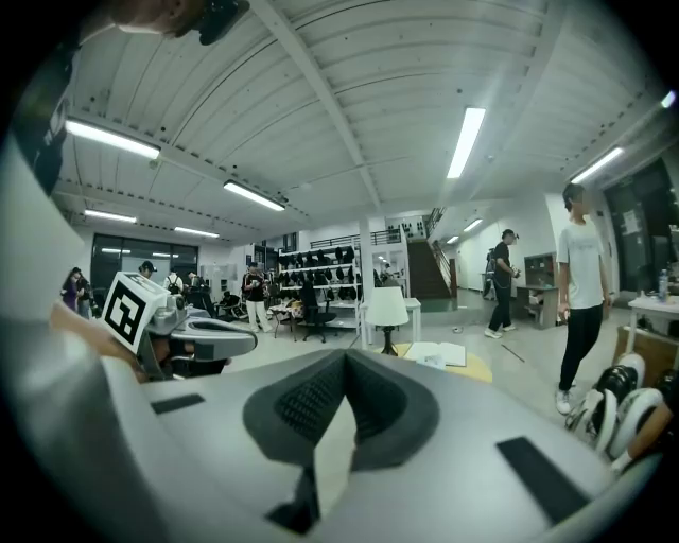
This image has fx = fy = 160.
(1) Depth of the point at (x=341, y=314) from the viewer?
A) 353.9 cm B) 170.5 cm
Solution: A
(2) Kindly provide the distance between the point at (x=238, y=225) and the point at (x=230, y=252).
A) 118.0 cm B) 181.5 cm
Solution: A
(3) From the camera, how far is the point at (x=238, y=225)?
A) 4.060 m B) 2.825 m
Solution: A
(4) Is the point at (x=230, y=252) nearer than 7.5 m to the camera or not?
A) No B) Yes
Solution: B
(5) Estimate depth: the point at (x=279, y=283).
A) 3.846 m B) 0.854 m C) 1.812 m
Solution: A
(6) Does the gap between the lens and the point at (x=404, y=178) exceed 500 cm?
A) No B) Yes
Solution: A
